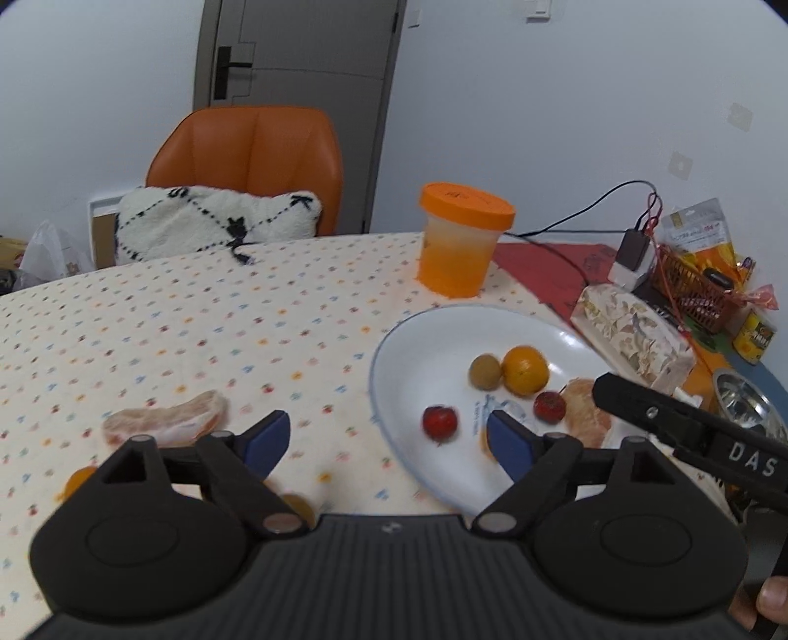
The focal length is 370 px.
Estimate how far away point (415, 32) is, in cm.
119.2
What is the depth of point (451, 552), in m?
0.052
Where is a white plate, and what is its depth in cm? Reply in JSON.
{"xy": [422, 361], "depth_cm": 26.9}
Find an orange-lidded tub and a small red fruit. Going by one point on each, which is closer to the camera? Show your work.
Orange-lidded tub: at (466, 218), depth ≈ 33.3 cm
Small red fruit: at (439, 421), depth ≈ 21.7 cm
Comparison: 21.7 < 33.3
Answer: small red fruit
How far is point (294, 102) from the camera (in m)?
1.309
